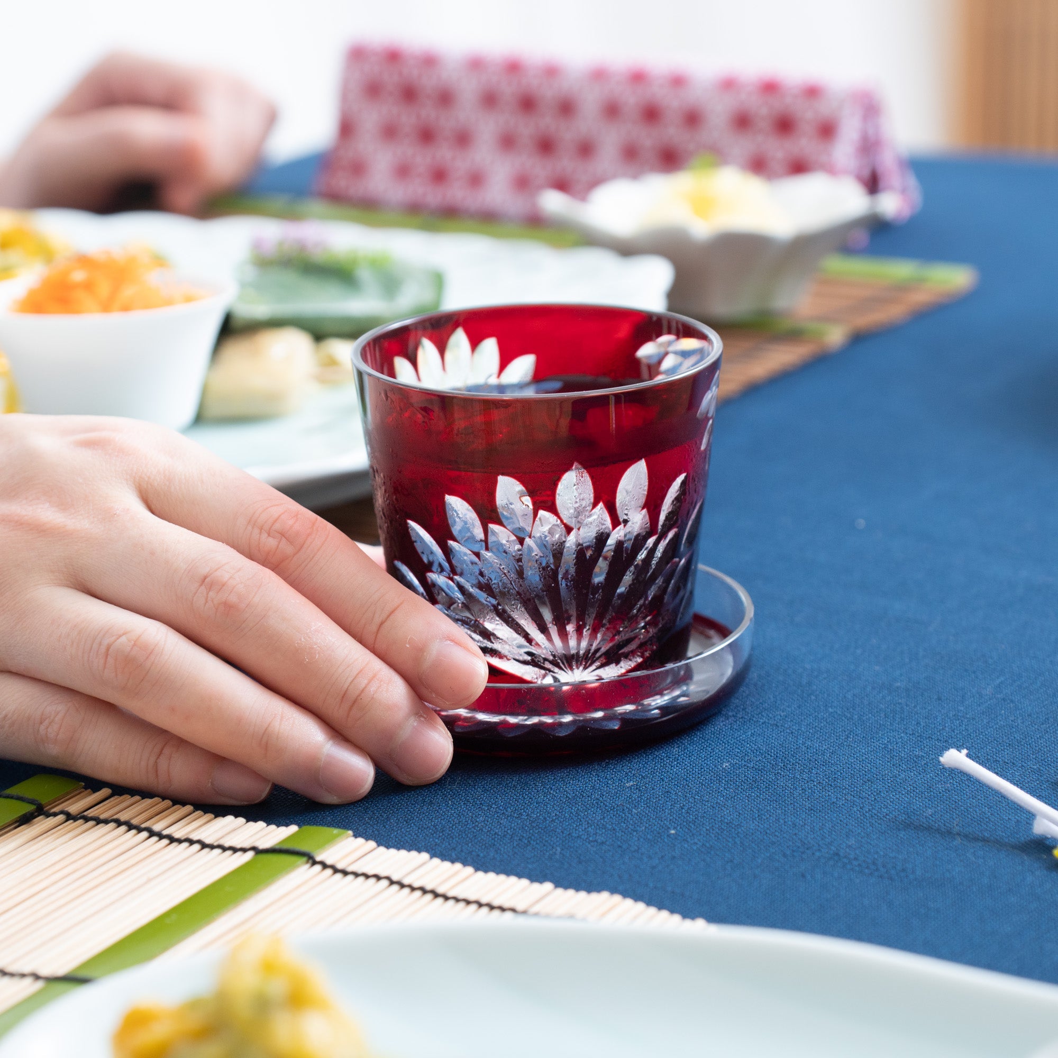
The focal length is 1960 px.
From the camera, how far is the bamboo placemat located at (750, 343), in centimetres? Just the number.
70.0
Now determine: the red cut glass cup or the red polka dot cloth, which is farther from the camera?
red polka dot cloth
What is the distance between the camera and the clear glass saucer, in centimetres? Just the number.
43.9
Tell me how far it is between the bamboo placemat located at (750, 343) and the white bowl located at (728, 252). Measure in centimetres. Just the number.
3.3
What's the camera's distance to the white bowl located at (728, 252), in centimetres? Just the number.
69.9
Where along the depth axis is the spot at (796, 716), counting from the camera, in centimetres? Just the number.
45.4
